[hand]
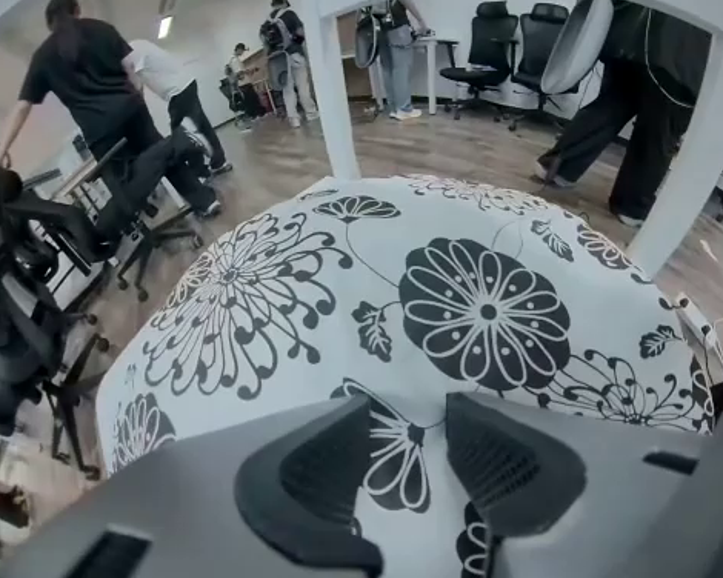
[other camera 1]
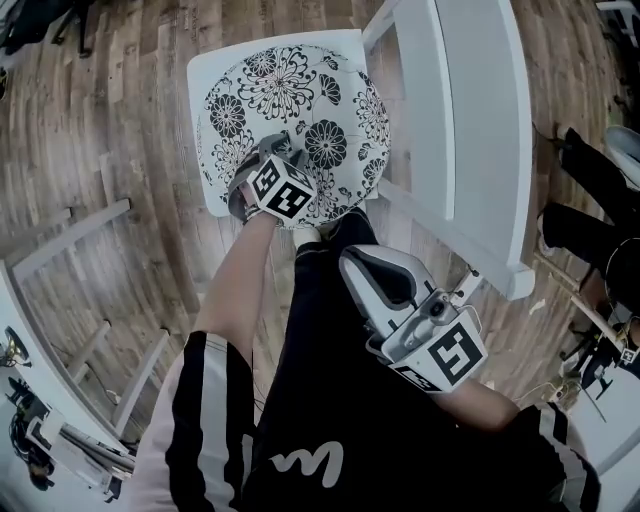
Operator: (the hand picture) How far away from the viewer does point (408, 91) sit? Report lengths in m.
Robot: 1.70 metres
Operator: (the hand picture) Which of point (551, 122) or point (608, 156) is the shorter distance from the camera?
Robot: point (608, 156)
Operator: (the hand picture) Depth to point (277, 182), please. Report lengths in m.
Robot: 1.44 metres
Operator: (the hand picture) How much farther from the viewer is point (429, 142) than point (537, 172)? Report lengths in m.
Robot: 0.48 metres
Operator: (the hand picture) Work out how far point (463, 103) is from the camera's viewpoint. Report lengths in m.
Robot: 1.78 metres
